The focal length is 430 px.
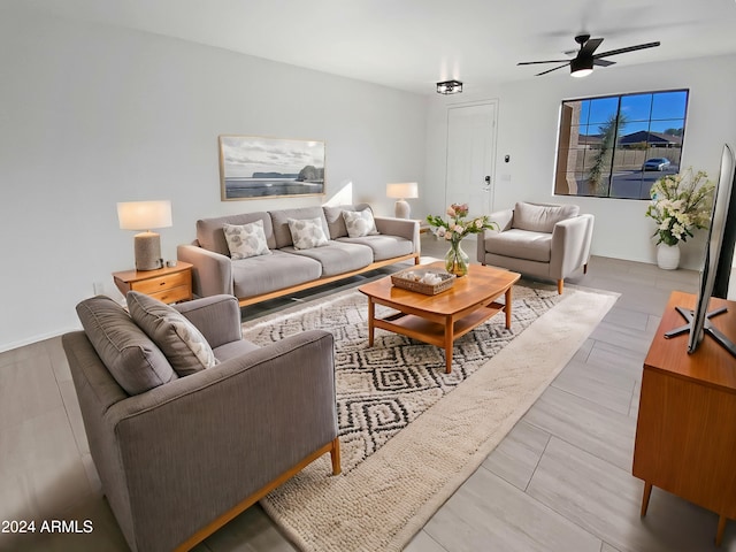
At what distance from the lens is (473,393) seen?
250cm

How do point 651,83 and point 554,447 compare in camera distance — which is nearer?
point 554,447

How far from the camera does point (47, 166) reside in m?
3.28

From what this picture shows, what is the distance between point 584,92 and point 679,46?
1.36 metres

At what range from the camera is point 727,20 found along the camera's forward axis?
3.54 metres

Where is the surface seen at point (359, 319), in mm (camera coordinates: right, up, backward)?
(-74, -372, -3668)

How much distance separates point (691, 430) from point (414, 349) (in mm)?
1818

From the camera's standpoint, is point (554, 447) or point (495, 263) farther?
point (495, 263)

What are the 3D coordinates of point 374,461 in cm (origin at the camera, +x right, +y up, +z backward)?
(3, -85, -194)

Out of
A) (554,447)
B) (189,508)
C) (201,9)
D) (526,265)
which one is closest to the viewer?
(189,508)

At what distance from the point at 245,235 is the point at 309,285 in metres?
0.79

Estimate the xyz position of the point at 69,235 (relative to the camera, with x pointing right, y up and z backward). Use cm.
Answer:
(-243, 33, -347)

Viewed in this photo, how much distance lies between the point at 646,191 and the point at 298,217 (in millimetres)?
4965

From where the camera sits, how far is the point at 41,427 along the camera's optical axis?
2236mm

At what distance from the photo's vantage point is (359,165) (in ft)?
20.1

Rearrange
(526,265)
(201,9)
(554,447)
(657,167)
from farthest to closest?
(657,167) → (526,265) → (201,9) → (554,447)

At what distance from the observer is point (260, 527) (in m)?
1.60

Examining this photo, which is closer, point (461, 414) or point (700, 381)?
point (700, 381)

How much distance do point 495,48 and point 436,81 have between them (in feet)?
5.56

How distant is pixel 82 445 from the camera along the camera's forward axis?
2090mm

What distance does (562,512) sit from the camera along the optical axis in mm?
1652

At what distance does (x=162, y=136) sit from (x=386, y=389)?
3.15 m

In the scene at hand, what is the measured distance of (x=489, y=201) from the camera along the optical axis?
22.7 ft
